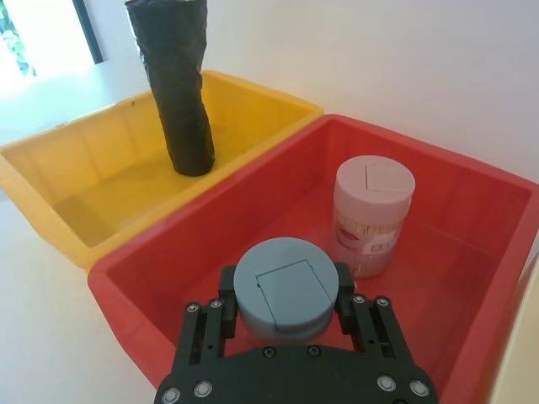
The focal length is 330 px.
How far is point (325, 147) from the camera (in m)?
0.312
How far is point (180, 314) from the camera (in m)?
0.233
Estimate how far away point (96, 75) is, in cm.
57.6
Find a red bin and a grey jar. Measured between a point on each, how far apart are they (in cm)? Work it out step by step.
Red bin: at (210, 195), depth ≈ 22.6 cm
Grey jar: at (285, 284), depth ≈ 15.6 cm
Offset in the image plane ≈ 6.4 cm
Depth offset = 22.6 - 15.6 = 7.0 cm
Straight-line distance = √(offset in the image plane² + depth offset²) = √(6.4² + 7.0²) = 9.5 cm
